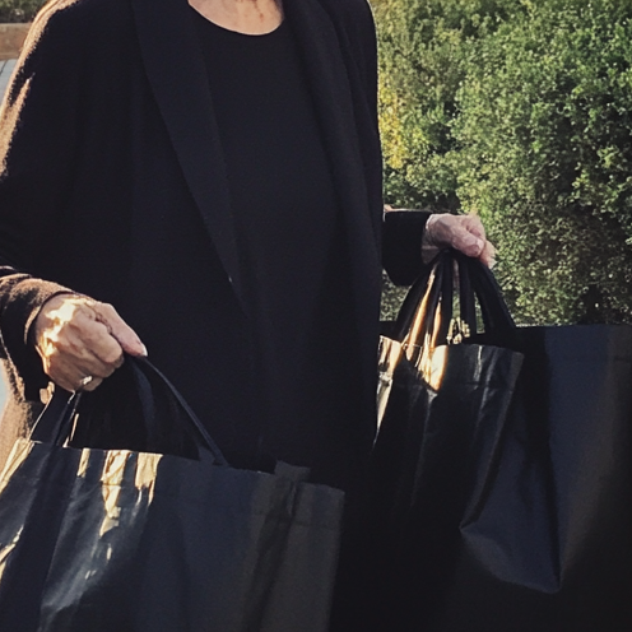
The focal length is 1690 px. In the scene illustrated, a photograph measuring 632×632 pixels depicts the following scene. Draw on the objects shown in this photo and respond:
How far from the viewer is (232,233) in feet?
7.28

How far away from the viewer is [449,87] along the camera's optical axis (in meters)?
5.66

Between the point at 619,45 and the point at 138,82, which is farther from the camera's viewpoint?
the point at 619,45

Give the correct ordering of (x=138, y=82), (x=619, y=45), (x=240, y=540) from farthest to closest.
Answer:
1. (x=619, y=45)
2. (x=138, y=82)
3. (x=240, y=540)

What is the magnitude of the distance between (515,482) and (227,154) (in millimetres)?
584

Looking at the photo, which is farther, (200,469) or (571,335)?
(571,335)

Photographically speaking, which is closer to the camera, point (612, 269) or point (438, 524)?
point (438, 524)

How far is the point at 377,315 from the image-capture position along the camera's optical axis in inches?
94.1

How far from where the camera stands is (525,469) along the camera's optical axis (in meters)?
2.32

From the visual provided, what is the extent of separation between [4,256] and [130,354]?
0.33 meters

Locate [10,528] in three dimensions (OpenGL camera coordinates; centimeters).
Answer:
(-34, -24, -189)

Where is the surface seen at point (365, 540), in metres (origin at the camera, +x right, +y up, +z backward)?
(0.07, -0.32, -2.45)

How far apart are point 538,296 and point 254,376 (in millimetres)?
2848

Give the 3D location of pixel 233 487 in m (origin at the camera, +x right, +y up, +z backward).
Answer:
(-0.09, -0.19, -1.87)

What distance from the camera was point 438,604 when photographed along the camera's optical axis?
7.49ft

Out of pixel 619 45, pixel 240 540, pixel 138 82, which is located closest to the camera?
pixel 240 540

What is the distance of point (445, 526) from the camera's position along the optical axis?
2.31 metres

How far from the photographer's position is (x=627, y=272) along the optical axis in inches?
186

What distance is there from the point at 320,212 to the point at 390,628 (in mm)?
576

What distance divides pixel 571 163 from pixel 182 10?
2.60 m

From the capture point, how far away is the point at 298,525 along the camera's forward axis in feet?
6.23

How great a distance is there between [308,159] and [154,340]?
1.09ft

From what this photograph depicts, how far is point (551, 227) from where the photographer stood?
4.81 m
